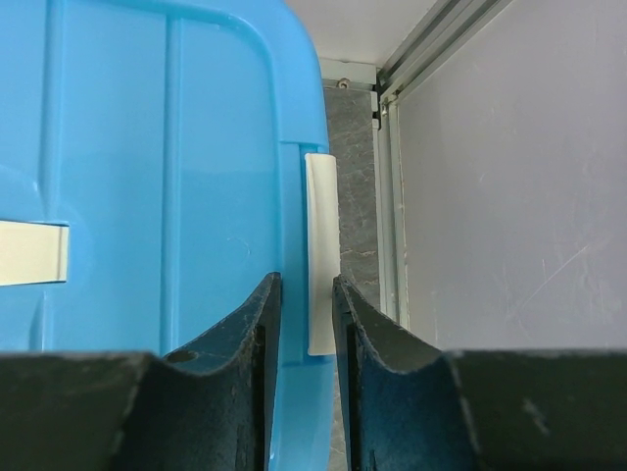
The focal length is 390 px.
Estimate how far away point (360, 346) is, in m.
0.082
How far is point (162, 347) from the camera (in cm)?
13.9
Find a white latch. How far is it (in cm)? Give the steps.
Position in the image: (321, 235)
Edges: (322, 153), (325, 354)
Apparent span = sqrt((325 - 322)**2 + (354 - 153)**2) = 201 px
Physical span ~ 8.0 cm
Distance = focal length * physical span / apparent span = 390 * 8.0 / 201 = 15.5 cm
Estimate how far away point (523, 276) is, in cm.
26.6
